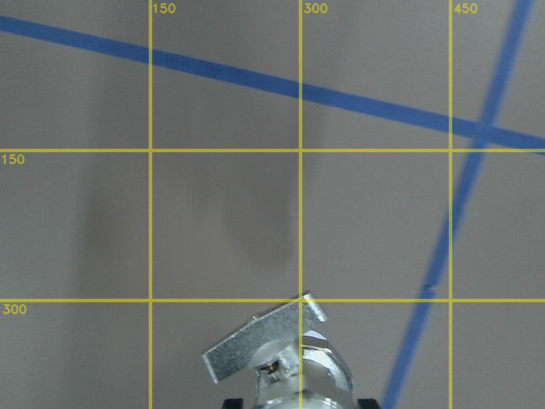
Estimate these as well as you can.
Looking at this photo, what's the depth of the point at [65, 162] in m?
0.273
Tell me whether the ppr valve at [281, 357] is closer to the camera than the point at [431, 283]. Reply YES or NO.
YES.
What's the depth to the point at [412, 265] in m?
0.255
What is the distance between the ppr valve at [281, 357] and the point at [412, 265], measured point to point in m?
0.130
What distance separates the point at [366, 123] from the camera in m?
0.247
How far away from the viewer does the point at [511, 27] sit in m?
0.231
